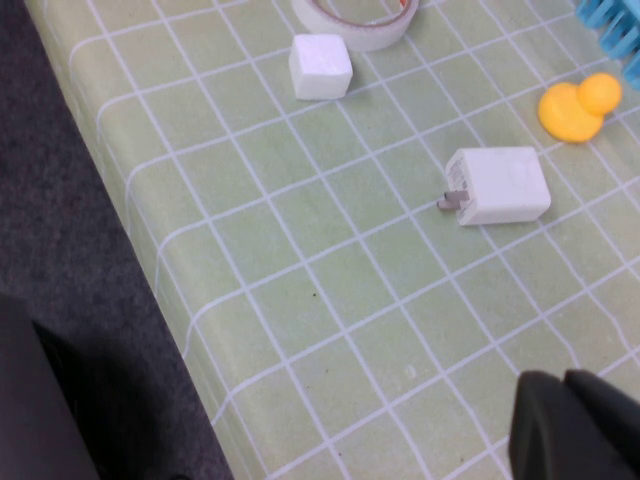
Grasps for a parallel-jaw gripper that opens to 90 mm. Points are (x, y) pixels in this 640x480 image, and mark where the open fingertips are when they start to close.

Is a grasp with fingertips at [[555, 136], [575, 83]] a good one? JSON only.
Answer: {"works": true}

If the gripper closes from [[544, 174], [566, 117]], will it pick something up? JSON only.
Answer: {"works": false, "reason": "finger_hits_object"}

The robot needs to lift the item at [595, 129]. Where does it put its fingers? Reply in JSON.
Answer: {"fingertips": [[541, 70], [610, 151]]}

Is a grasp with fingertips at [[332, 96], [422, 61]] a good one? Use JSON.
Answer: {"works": false, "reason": "finger_hits_object"}

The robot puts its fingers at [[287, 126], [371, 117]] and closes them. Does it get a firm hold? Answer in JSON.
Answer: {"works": false, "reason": "misses"}

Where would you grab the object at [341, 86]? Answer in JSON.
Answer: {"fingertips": [[274, 76], [356, 71]]}

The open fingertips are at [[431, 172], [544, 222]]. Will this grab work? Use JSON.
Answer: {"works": true}

